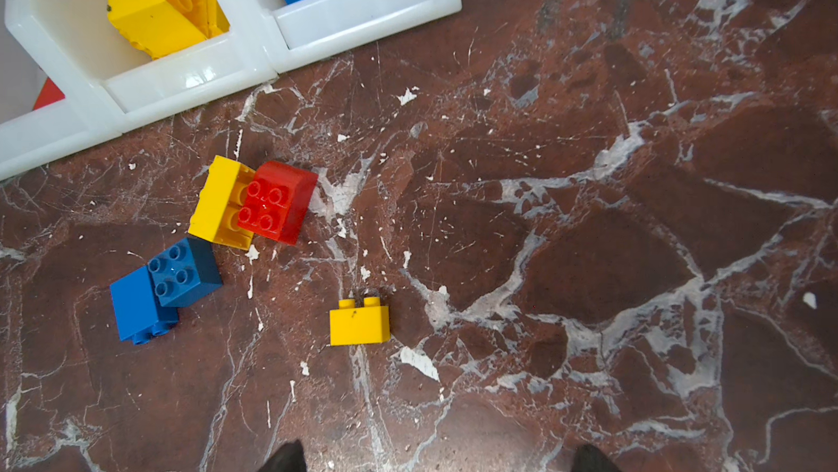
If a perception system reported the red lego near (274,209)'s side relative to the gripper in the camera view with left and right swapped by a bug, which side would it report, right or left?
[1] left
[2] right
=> 2
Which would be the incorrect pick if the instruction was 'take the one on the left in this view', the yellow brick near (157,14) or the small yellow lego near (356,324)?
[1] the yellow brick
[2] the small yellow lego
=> 2
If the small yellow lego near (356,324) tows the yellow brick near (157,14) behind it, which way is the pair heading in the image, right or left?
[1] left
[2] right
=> 2
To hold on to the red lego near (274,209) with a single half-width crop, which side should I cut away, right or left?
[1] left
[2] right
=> 2
